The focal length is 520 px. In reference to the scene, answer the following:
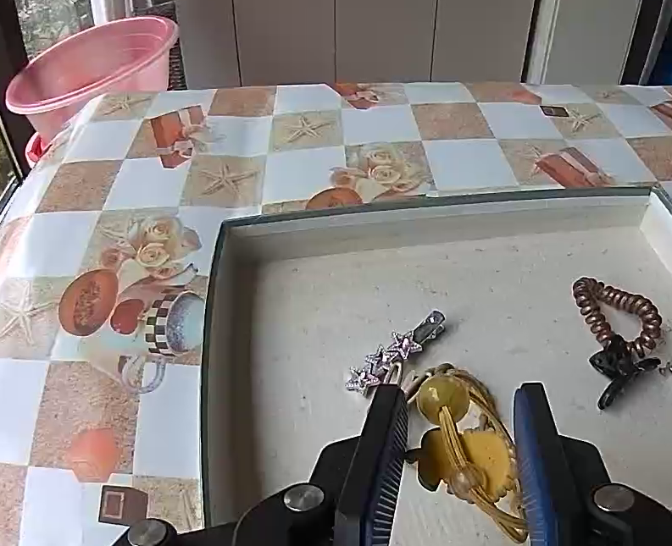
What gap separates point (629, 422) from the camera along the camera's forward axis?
226mm

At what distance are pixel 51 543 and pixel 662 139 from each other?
1.823 feet

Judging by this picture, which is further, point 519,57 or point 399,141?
point 519,57

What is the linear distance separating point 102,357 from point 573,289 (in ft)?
0.89

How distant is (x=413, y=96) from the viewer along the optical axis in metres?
0.48

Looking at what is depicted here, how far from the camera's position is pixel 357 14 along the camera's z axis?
135.9 centimetres

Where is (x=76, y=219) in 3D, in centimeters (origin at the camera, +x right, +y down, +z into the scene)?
(-19.9, -3.8, 36.0)

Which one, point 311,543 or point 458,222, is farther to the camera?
point 458,222

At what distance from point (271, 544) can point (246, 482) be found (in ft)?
0.55

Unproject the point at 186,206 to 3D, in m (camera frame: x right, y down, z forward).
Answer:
(-0.111, -0.047, 0.371)

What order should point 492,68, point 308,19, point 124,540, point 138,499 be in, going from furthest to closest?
point 492,68 > point 308,19 > point 138,499 > point 124,540

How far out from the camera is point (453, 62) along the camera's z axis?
4.816 ft

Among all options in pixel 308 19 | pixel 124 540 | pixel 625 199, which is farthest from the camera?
pixel 308 19

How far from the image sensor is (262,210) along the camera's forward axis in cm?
36.6

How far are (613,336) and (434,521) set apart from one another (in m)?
0.13

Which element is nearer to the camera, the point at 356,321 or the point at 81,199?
the point at 356,321

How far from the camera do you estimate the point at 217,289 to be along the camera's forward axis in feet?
0.90

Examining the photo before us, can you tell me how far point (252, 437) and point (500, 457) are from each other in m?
0.15

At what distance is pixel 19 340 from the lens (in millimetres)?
283

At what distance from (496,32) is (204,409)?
148.9 cm

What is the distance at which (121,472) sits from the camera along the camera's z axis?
0.23 metres

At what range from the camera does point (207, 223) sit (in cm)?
35.8

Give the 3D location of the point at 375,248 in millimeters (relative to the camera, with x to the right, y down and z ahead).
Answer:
(25, -15, 328)
